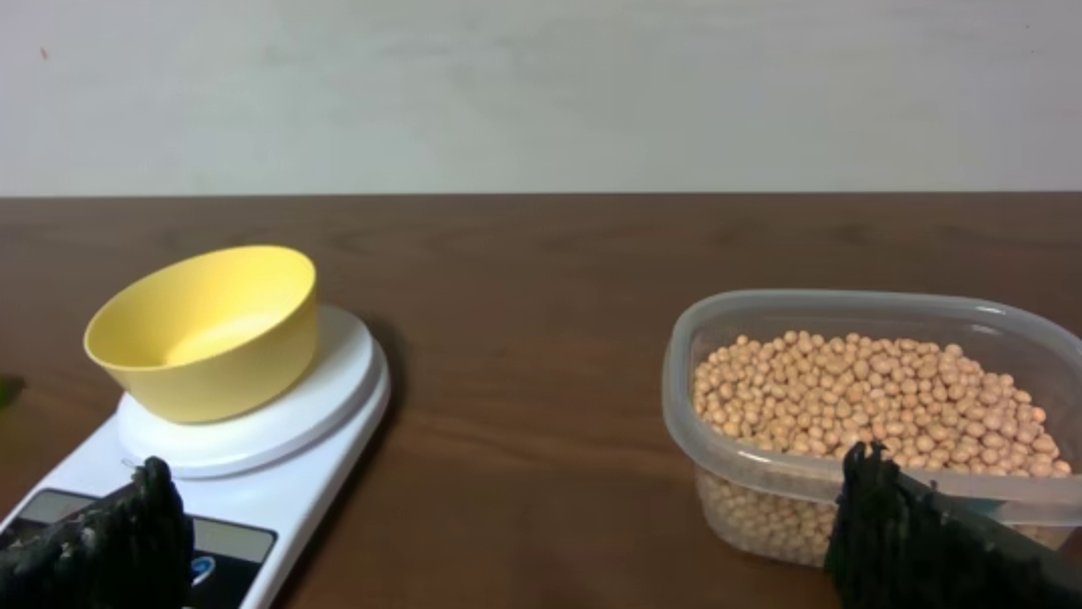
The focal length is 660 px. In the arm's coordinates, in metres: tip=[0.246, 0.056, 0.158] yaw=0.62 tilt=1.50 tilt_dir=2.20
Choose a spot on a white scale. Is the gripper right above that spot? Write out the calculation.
White scale: at (260, 462)
Where the gripper would land: below the picture
Offset right in the picture ≈ -0.130 m
Offset up in the picture ≈ 0.164 m
Picture right, in the arm's axes = (cos(yaw), sin(yaw)) = (cos(0.62), sin(0.62)) = (0.814, 0.581)
Picture up, in the arm's axes = (-sin(yaw), cos(yaw)) = (-0.581, 0.814)
Move = offset right * picture right + offset up * picture up = -0.130 * (0.814, 0.581) + 0.164 * (-0.581, 0.814) = (-0.201, 0.058) m
New position = tip + move = (0.246, 0.056) + (-0.201, 0.058) = (0.045, 0.114) m
Length of the move = sqrt((-0.201)^2 + 0.058^2) = 0.209 m
Lined up (within 0.02 m)? 0.209 >= 0.02, so no
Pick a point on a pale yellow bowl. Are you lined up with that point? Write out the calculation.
Pale yellow bowl: at (204, 337)
Where the gripper would land: below the picture
Offset right in the picture ≈ -0.189 m
Offset up in the picture ≈ 0.255 m
Picture right, in the arm's axes = (cos(yaw), sin(yaw)) = (cos(0.62), sin(0.62)) = (0.814, 0.581)
Picture up, in the arm's axes = (-sin(yaw), cos(yaw)) = (-0.581, 0.814)
Move = offset right * picture right + offset up * picture up = -0.189 * (0.814, 0.581) + 0.255 * (-0.581, 0.814) = (-0.302, 0.098) m
New position = tip + move = (0.246, 0.056) + (-0.302, 0.098) = (-0.056, 0.154) m
Length of the move = sqrt((-0.302)^2 + 0.098^2) = 0.318 m
Lined up (within 0.02 m)? 0.318 >= 0.02, so no
